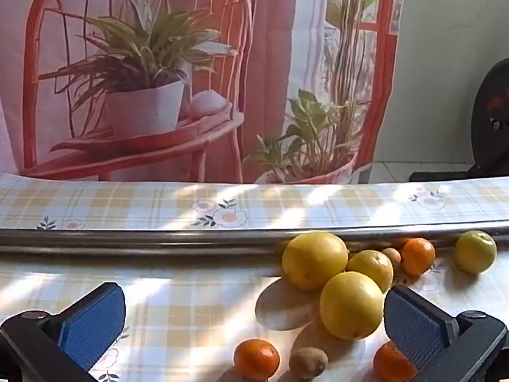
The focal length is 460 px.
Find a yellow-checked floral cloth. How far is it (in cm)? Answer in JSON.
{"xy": [188, 309], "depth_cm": 38.7}
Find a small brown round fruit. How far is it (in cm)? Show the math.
Position in the image: (307, 362)
Endpoints: (288, 364), (327, 364)
Span in the image = 327 - 288 = 39 px
Actual span: about 2.9 cm
Depth = focal length * actual span / span in the image = 460 * 2.9 / 39 = 34.2 cm
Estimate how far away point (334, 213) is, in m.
0.531
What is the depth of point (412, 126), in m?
1.568
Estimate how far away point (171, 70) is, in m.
0.701
